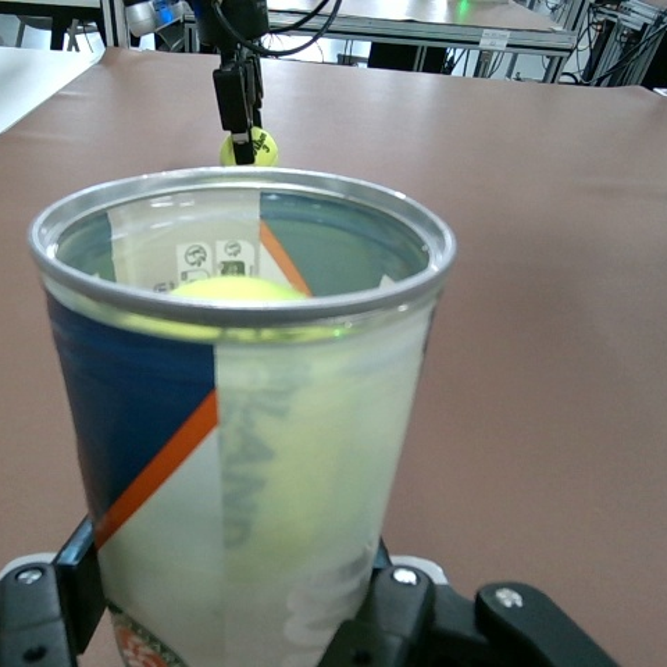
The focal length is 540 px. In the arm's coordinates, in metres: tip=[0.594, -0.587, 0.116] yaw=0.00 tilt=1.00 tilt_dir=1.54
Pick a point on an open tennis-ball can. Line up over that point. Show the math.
Open tennis-ball can: at (241, 418)
Going straight down, the gripper lands: below the picture
Error right in the picture ≈ 0.003 m
Error up in the picture ≈ -0.033 m (measured in the arm's xy plane; from this camera angle, the point appears above the landing spot)
Picture right, in the arm's axes = (cos(yaw), sin(yaw)) = (cos(0.00), sin(0.00)) = (1.000, 0.000)
Picture up, in the arm's axes = (-sin(yaw), cos(yaw)) = (0.000, 1.000)
Move = error right * picture right + error up * picture up = 0.003 * (1.000, 0.000) + (-0.033) * (0.000, 1.000) = (0.003, -0.033) m
Target = tip + move = (0.594, -0.587) + (0.003, -0.033) = (0.597, -0.620) m
Distance to move = sqrt(0.003^2 + (-0.033)^2) = 0.033 m
Lined up to begin with (within 0.02 m)? 0.033 >= 0.02, so no
